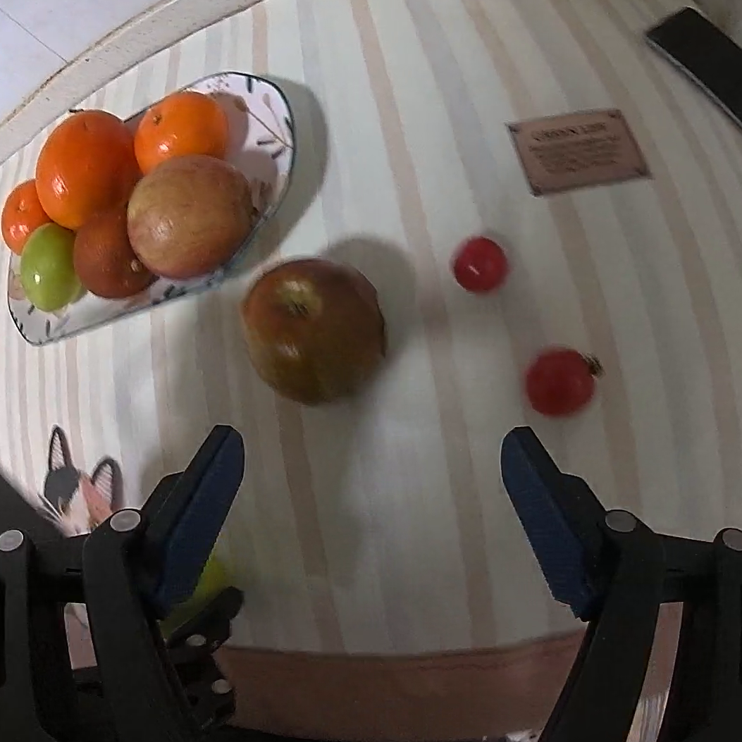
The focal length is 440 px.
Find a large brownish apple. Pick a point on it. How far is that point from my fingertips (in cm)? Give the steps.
Where the fingertips would meet: pixel (374, 439), depth ≈ 12.9 cm
Large brownish apple: pixel (312, 330), depth ≈ 16.7 cm
Ahead = object depth − fingertip depth = 16.7 − 12.9 = 3.8 cm
Right of the fingertips ≈ -2.4 cm
Down from the fingertips ≈ -3.2 cm
Distance = √(ahead² + right² + down²) = √(3.8² + (-2.4)² + (-3.2)²) = 5.5 cm
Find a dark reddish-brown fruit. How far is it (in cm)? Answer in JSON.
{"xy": [110, 261], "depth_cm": 20.8}
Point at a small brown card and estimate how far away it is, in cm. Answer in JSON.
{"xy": [577, 149], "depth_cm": 20.8}
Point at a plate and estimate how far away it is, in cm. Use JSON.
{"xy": [92, 316], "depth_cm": 24.8}
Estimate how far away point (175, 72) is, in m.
0.30
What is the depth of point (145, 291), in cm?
24.0
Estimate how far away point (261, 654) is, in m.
0.20
